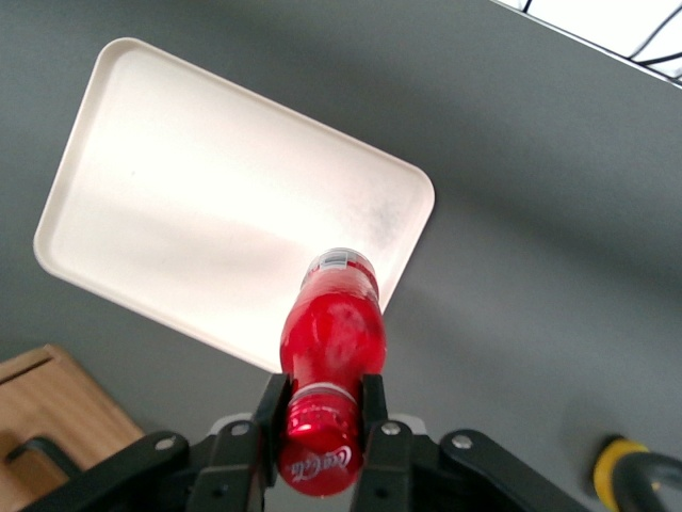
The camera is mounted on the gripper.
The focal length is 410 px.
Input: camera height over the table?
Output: It's 0.450 metres up.
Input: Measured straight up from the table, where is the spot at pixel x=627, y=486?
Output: Its height is 0.047 metres.
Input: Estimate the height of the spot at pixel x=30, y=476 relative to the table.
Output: It's 0.130 metres up.
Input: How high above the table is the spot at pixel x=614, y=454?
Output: Its height is 0.016 metres.
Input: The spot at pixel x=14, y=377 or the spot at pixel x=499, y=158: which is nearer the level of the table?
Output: It's the spot at pixel x=499, y=158.
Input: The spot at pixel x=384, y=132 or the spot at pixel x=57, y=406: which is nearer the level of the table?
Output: It's the spot at pixel x=384, y=132.
